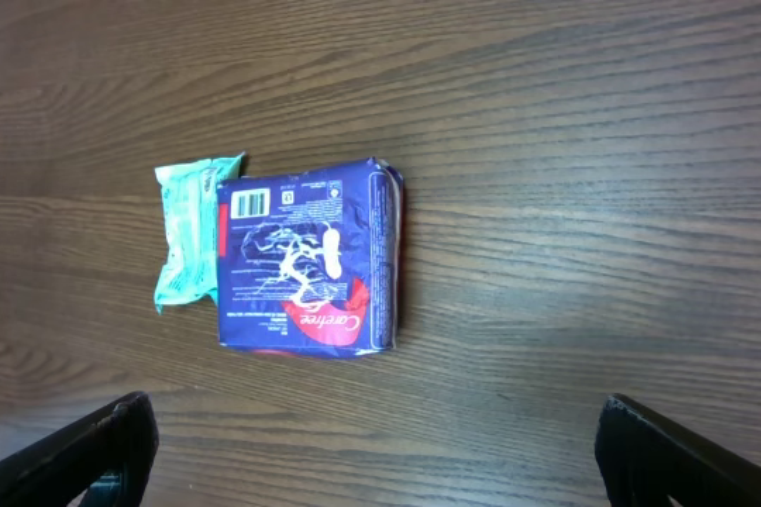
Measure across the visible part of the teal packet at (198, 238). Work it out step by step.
Real size ≈ 11.8 cm
Edges: (198, 299), (200, 160)
Size in the image = sqrt((200 - 198)^2 + (299 - 160)^2) = 139 px
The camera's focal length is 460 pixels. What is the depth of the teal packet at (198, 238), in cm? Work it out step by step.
Distance from the camera = focal length * real size / size in the image = 460 * 11.8 / 139 = 39.1 cm
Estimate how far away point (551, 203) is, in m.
0.292
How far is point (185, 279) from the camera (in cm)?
36.6
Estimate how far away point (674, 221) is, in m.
0.266
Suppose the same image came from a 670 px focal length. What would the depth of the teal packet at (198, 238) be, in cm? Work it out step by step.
Distance from the camera = focal length * real size / size in the image = 670 * 11.8 / 139 = 56.9 cm
